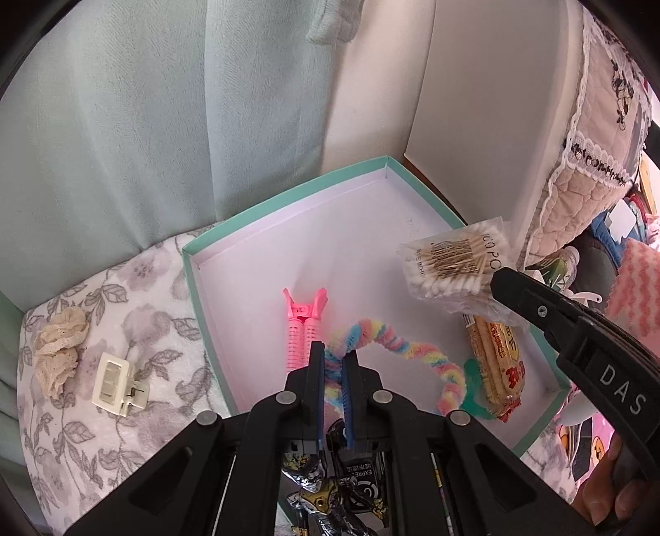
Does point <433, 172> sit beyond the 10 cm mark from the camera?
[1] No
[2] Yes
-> [2]
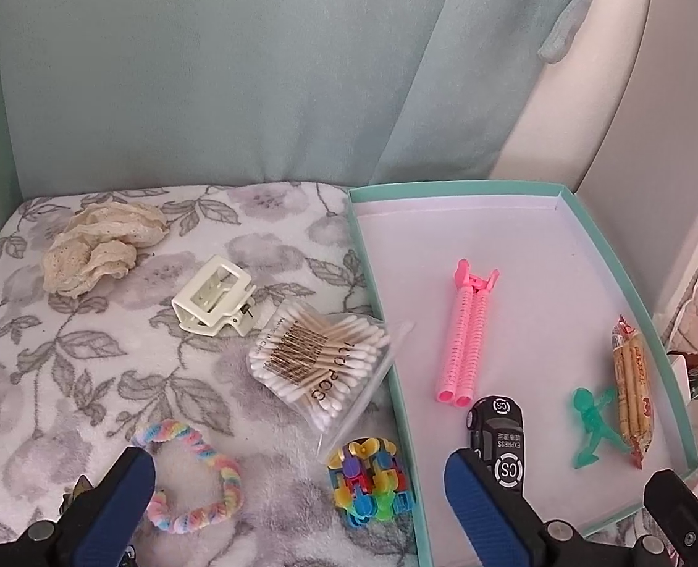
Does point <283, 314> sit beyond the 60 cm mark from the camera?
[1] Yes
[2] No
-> [2]
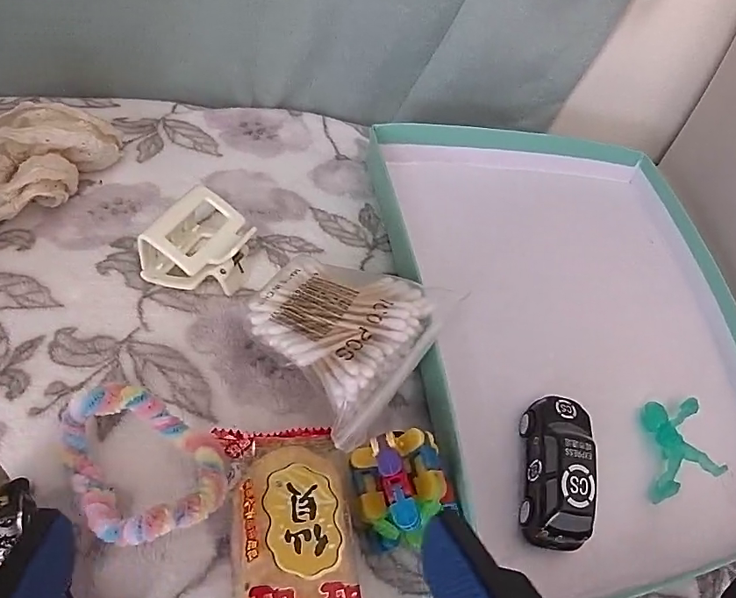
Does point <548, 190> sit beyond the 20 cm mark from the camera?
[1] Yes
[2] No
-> [1]
